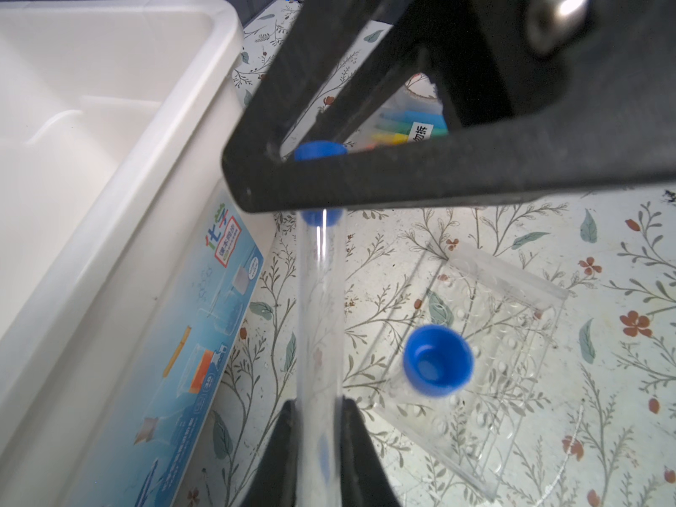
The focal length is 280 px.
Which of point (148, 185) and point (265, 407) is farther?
point (265, 407)

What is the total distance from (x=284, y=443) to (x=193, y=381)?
137 millimetres

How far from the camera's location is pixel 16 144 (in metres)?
0.216

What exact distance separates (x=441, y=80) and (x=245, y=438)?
0.789ft

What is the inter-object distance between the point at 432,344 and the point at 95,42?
256mm

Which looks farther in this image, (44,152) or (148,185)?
(44,152)

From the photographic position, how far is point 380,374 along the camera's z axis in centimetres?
22.3

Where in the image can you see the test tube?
(320,307)

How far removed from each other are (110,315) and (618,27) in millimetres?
150

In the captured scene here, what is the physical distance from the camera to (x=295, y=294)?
0.257 meters

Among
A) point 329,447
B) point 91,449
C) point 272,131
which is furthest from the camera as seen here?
point 91,449

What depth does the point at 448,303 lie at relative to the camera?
0.241m

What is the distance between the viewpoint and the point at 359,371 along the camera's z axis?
22.5 cm

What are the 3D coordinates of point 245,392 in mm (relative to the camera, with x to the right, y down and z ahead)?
(-75, 105, 225)

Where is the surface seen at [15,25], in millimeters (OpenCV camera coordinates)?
(-220, -145, 179)

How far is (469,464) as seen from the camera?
196 mm

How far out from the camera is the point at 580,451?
19.5 cm

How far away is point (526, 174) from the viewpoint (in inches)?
1.75
